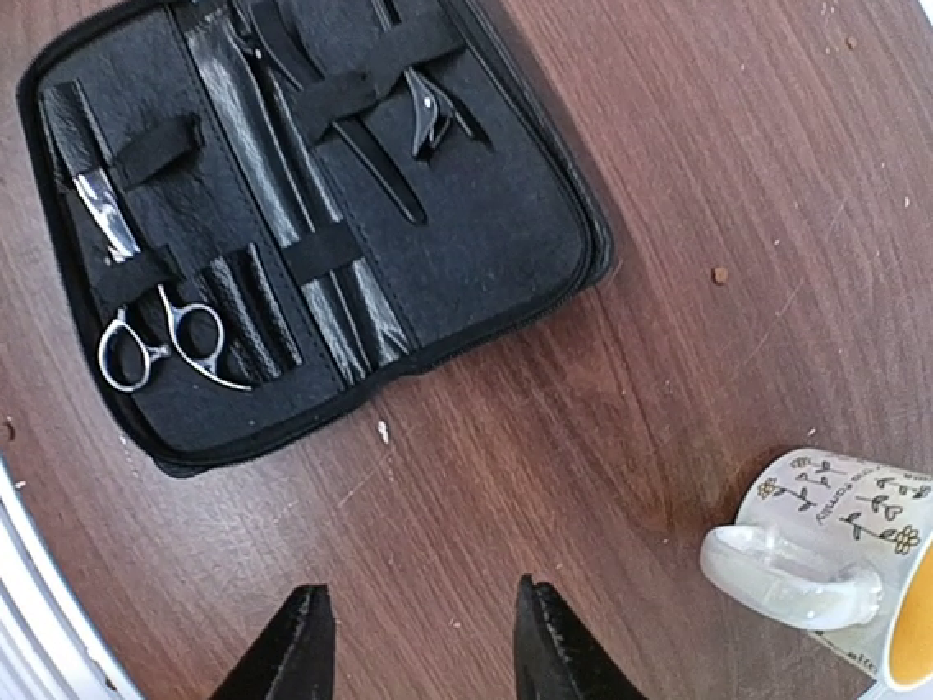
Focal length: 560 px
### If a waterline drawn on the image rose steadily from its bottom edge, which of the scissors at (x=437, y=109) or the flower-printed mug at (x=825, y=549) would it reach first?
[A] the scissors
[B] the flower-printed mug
[B]

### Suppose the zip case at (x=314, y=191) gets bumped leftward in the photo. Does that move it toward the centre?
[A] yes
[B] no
[B]

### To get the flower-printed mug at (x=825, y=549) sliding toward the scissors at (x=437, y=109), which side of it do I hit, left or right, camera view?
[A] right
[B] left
[A]

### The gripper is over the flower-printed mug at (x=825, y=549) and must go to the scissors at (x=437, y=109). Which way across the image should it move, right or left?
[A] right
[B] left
[B]

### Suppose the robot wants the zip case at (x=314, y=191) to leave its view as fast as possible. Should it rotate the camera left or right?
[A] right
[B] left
[A]

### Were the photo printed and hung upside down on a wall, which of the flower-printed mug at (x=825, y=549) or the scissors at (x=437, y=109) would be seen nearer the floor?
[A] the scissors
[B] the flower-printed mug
[A]

